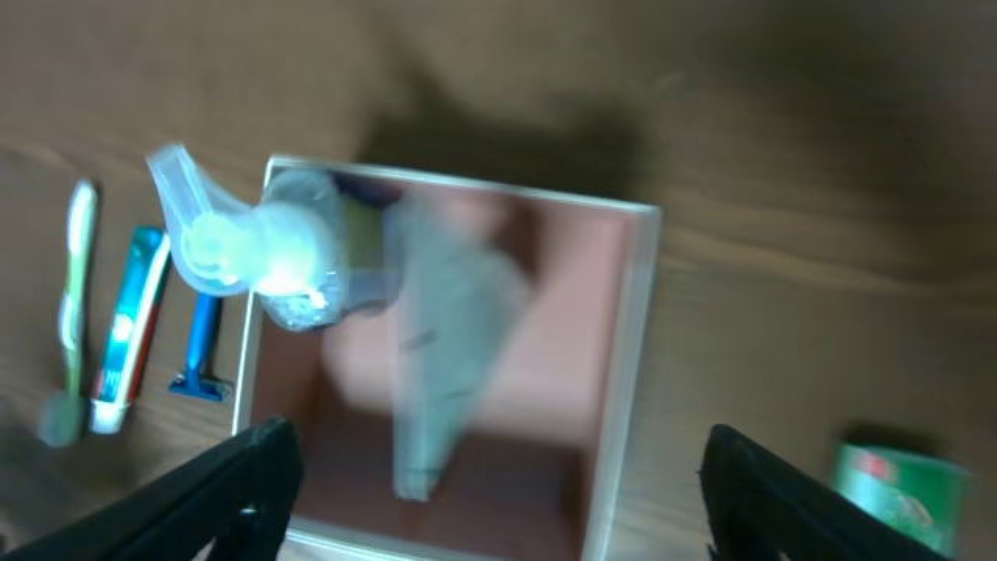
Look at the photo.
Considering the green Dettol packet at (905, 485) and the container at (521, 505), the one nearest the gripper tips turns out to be the container.
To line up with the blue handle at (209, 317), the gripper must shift left.
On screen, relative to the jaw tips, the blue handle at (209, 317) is higher.
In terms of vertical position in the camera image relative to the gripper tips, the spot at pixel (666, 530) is further down.
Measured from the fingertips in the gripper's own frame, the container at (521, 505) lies 0.017 m right, 0.204 m down and 0.170 m forward.
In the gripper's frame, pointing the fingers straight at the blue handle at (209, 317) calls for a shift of 0.200 m left and 0.099 m down.
